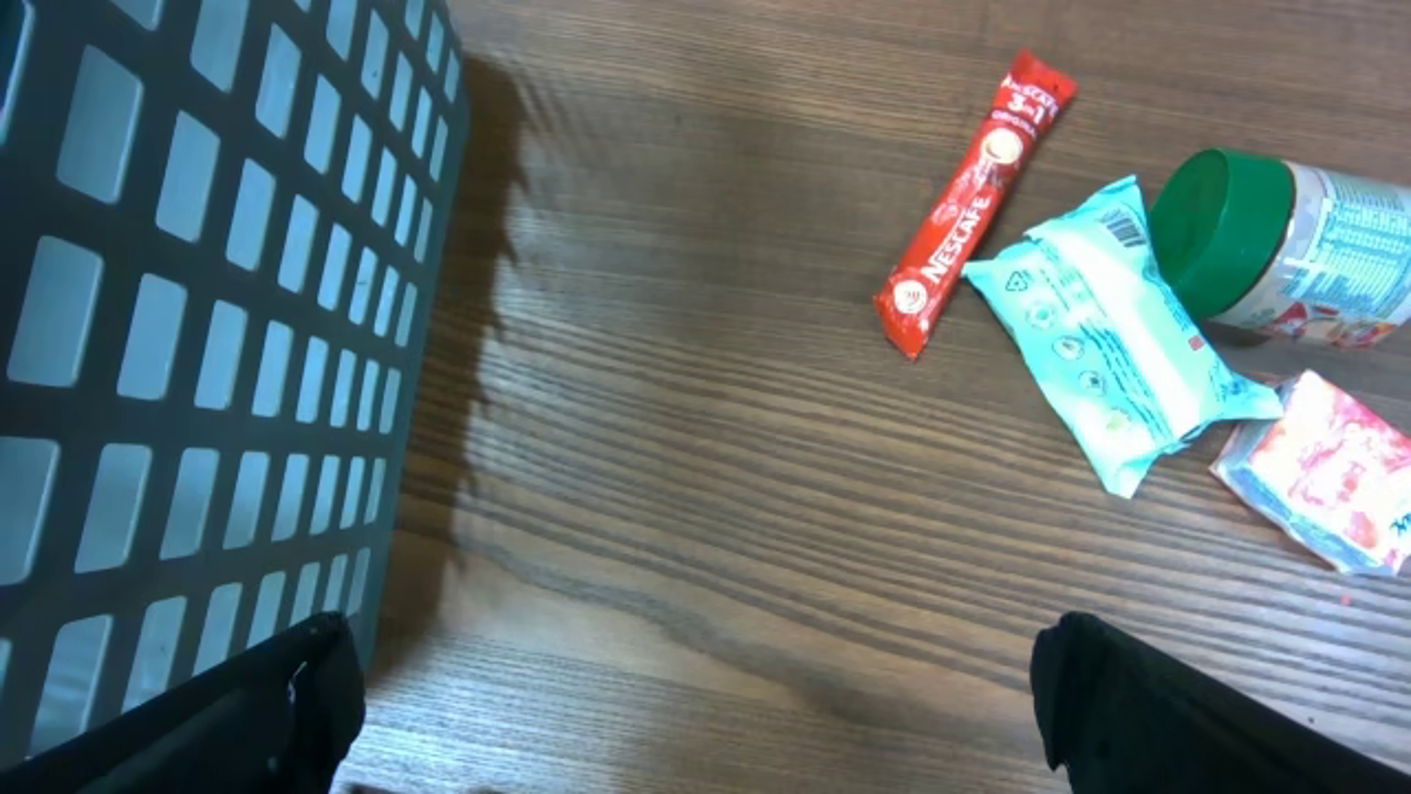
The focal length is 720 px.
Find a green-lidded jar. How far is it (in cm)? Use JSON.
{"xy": [1282, 234], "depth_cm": 26.5}
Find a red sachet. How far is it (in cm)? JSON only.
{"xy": [1037, 91], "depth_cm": 33.3}
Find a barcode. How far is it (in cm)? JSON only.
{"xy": [1118, 221], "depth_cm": 30.1}
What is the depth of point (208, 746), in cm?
6.8
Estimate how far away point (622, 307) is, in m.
0.343
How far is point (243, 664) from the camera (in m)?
0.076
